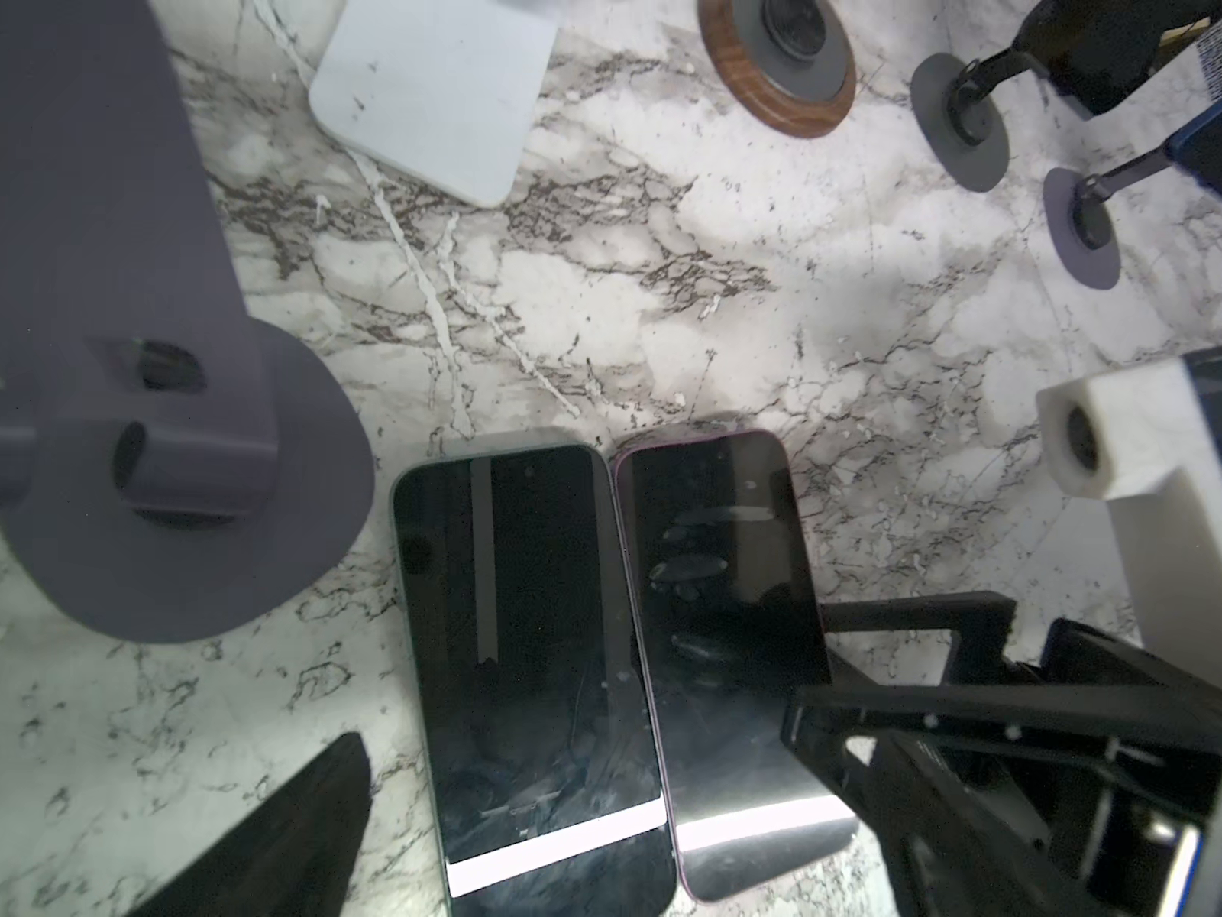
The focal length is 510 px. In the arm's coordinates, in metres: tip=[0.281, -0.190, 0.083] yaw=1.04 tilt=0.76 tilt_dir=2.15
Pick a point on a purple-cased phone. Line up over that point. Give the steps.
Purple-cased phone: pixel (727, 635)
Spot straight below the gripper: (523, 692)
Error right in the image ≈ 0.074 m
Error up in the image ≈ 0.014 m
Image right, in the arm's axes = (cos(yaw), sin(yaw)) = (cos(1.04), sin(1.04)) = (0.506, 0.862)
Image up, in the arm's axes = (-sin(yaw), cos(yaw)) = (-0.862, 0.506)
Move = error right * image right + error up * image up = 0.074 * (0.506, 0.862) + 0.014 * (-0.862, 0.506) = (0.025, 0.071) m
Target = tip + move = (0.281, -0.190) + (0.025, 0.071) = (0.306, -0.119) m
Distance to move = sqrt(0.025^2 + 0.071^2) = 0.075 m
Lined up before the move (within 0.02 m)? 0.075 >= 0.02, so no
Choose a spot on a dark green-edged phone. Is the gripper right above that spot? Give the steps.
Dark green-edged phone: pixel (528, 635)
Spot straight below the gripper: (523, 692)
Error right in the image ≈ 0.001 m
Error up in the image ≈ 0.016 m
Image right, in the arm's axes = (cos(yaw), sin(yaw)) = (cos(1.04), sin(1.04)) = (0.506, 0.862)
Image up, in the arm's axes = (-sin(yaw), cos(yaw)) = (-0.862, 0.506)
Move = error right * image right + error up * image up = 0.001 * (0.506, 0.862) + 0.016 * (-0.862, 0.506) = (-0.013, 0.009) m
Target = tip + move = (0.281, -0.190) + (-0.013, 0.009) = (0.268, -0.181) m
Distance to move = sqrt((-0.013)^2 + 0.009^2) = 0.016 m
Lined up (within 0.02 m)? 0.016 < 0.02, so yes
